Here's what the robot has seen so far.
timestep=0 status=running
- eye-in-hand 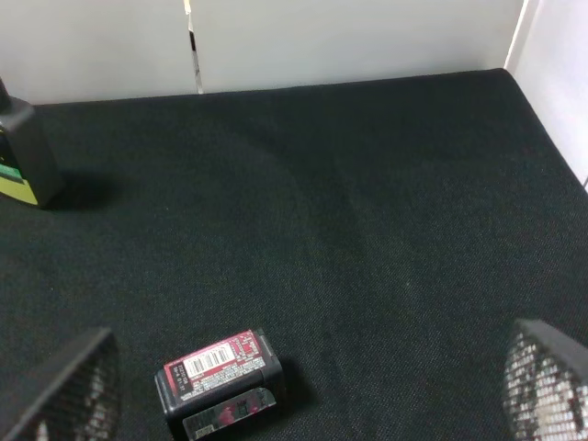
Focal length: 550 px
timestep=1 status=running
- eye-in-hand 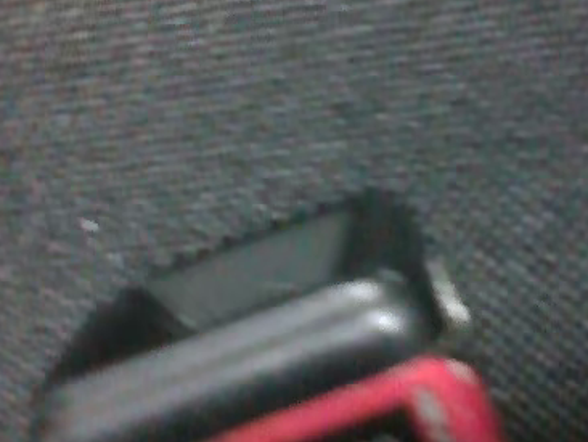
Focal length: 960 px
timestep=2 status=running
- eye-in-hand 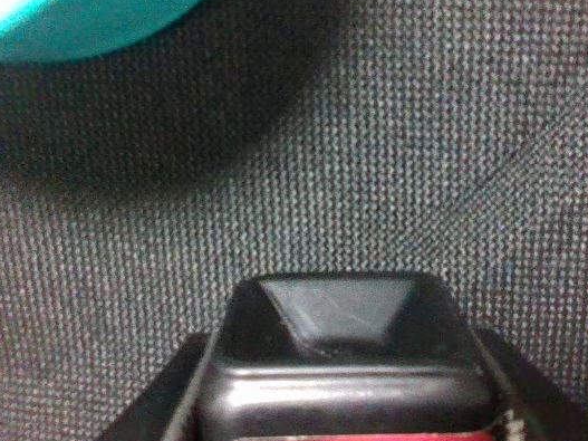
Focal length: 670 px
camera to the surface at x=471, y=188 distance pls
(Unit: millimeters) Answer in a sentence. In camera coordinates, the surface at x=471, y=188 has a depth of 136 mm.
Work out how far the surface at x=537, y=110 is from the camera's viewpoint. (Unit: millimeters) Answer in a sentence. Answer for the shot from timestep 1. Measured from the camera, the surface at x=537, y=110 is 115 mm away.
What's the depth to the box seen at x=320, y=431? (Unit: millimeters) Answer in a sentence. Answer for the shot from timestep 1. The box seen at x=320, y=431 has a depth from the camera of 83 mm.
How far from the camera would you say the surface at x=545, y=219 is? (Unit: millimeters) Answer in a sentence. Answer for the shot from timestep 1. In camera coordinates, the surface at x=545, y=219 has a depth of 118 mm.
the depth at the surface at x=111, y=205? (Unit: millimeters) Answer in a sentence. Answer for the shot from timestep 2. The camera is separated from the surface at x=111, y=205 by 144 mm.
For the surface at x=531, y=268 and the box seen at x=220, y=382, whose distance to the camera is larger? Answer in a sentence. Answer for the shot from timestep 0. Of the pair the surface at x=531, y=268 and the box seen at x=220, y=382, the one farther out is the surface at x=531, y=268.
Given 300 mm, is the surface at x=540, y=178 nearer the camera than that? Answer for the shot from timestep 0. No
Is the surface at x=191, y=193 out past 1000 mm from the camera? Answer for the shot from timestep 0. No
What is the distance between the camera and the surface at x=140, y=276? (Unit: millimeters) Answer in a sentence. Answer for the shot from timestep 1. Measured from the camera, the surface at x=140, y=276 is 130 mm away.
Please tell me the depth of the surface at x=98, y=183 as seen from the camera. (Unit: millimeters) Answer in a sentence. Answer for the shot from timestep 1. The surface at x=98, y=183 sits 128 mm from the camera.
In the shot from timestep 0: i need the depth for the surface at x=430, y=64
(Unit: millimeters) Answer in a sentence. The surface at x=430, y=64 appears at a camera distance of 708 mm.
